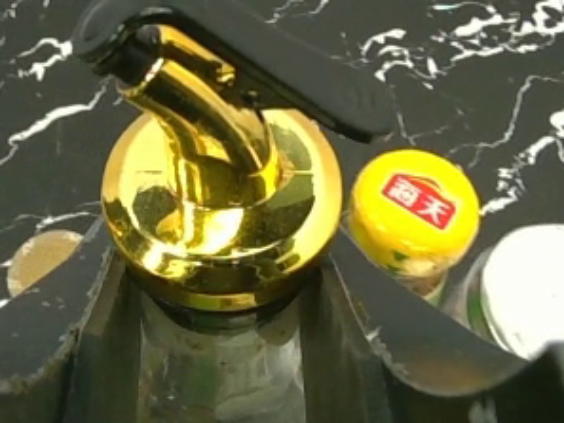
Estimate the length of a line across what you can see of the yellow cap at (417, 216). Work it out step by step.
Actual size ≈ 3.2 cm
Edge pixels: (359, 177), (466, 249)
Apparent size = sqrt((466 - 359)^2 + (249 - 177)^2) = 129 px
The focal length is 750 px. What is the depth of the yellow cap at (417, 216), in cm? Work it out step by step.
Distance from the camera = focal length * actual size / apparent size = 750 * 3.2 / 129 = 18.6 cm
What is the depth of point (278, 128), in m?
0.11
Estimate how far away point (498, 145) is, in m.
0.44
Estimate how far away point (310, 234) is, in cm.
10.1
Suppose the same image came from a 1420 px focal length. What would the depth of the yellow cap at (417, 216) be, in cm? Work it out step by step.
Distance from the camera = focal length * actual size / apparent size = 1420 * 3.2 / 129 = 35.2 cm
